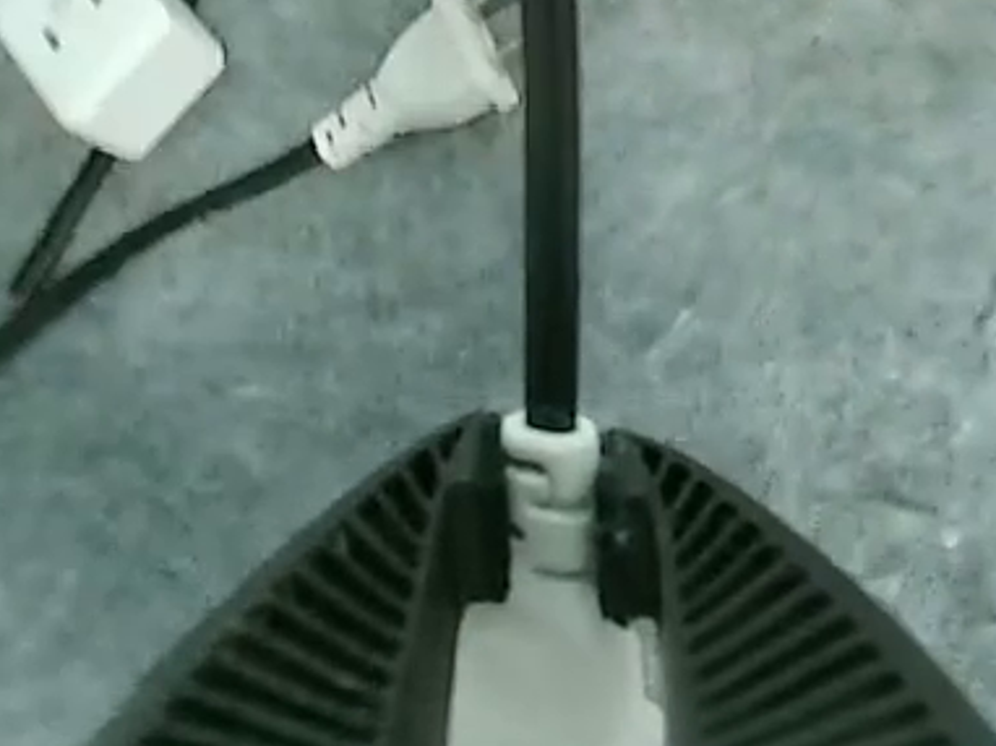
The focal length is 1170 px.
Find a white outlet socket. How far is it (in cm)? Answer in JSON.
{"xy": [97, 24], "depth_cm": 22.6}
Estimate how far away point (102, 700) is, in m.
0.209
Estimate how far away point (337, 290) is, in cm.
22.0
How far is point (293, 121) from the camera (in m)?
0.234
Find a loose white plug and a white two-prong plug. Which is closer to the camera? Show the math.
Loose white plug: pixel (423, 76), depth ≈ 21.7 cm
White two-prong plug: pixel (548, 663), depth ≈ 12.5 cm
Compare the depths: 12.5 < 21.7
Answer: white two-prong plug
